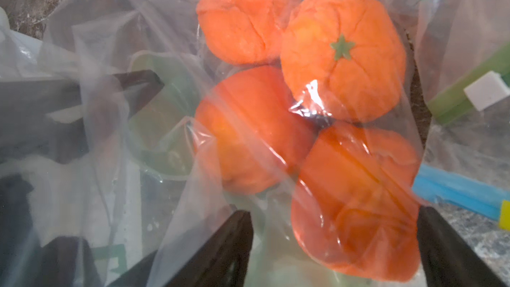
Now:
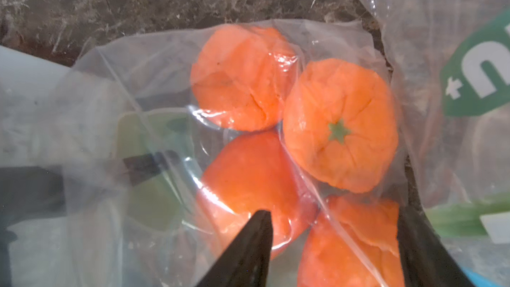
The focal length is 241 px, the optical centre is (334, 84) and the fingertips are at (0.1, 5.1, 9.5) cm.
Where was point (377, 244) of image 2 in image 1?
[378, 151]
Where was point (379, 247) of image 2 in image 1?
[380, 153]
